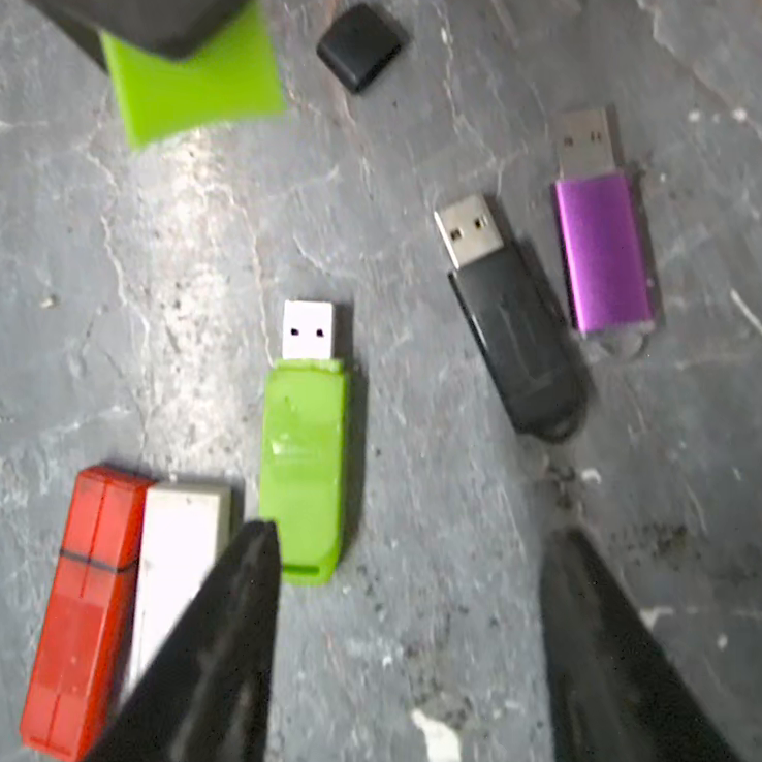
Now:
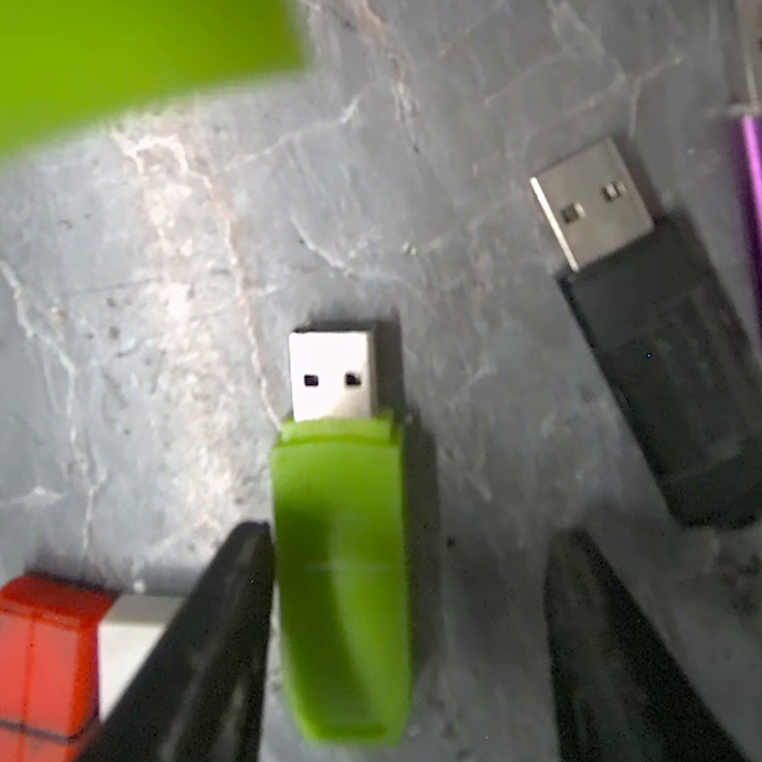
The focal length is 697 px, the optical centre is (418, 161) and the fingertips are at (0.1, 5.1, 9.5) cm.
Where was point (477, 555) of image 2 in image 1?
[394, 461]
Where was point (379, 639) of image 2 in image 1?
[319, 502]
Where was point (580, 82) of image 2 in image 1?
[469, 160]
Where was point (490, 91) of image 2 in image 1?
[416, 164]
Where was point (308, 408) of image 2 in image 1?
[291, 350]
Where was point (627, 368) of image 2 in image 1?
[483, 327]
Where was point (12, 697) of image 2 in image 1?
[85, 539]
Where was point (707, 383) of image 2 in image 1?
[532, 339]
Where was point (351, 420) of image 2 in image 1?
[317, 359]
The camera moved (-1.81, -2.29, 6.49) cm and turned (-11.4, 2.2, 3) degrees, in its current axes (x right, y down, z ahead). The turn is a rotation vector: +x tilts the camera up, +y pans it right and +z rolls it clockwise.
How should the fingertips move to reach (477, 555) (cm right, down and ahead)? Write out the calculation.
Same point in image 1: (394, 461)
Lens distortion: small
With the camera's turn undone = (394, 461) rotated by (11.4, -2.2, -3) degrees = (381, 310)
Parallax in y = 310 - 555 = -245 px
Pixels from centre = 310 - 161 = 149 px
Depth = (focal length × move down - pixels from centre × move ahead) / parallax = (697 × (-2.29) - 149 × 6.49) / (-245) = (-1596.13 - 967.01) / (-245) = -2563.14 / (-245) = 10.5 cm
Right of the camera ≈ 0.9 cm
Down from the camera ≈ 5.6 cm
Offset = (right, down, depth) - fingertips = (0.9, 5.6, 10.5) - (0.1, 5.1, 9.5) = (0.8, 0.5, 1.0) cm
Is that point where the fingertips would close? maybe
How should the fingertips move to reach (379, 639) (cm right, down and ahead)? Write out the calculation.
Same point in image 1: (319, 502)
Lens distortion: small
With the camera's turn undone = (319, 502) rotated by (11.4, -2.2, -3) degrees = (313, 350)
Parallax in y = 350 - 639 = -289 px
Pixels from centre = 350 - 161 = 189 px
Depth = (focal length × move down - pixels from centre × move ahead) / parallax = (697 × (-2.29) - 189 × 6.49) / (-289) = (-1596.13 - 1226.61) / (-289) = -2822.74 / (-289) = 9.8 cm
Right of the camera ≈ -0.5 cm
Down from the camera ≈ 6.3 cm
Offset = (right, down, depth) - fingertips = (-0.5, 6.3, 9.8) - (0.1, 5.1, 9.5) = (-0.6, 1.2, 0.3) cm
Is that point where the fingertips would close? maybe
